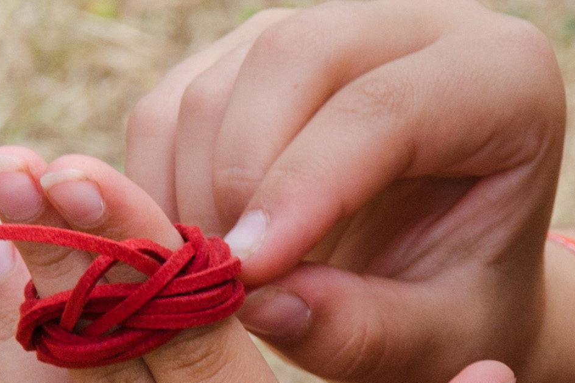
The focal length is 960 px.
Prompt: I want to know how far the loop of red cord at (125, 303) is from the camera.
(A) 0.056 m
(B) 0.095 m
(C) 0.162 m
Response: (C) 0.162 m

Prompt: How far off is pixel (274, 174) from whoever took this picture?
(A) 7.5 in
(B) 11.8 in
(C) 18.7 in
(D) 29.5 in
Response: (A) 7.5 in

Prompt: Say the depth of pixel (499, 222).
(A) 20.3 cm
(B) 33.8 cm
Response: (A) 20.3 cm

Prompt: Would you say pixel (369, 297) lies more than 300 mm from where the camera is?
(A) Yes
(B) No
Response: (B) No

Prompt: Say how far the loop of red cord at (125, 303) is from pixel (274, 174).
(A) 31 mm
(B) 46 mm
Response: (B) 46 mm

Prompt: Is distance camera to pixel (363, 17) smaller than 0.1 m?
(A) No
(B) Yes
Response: (A) No

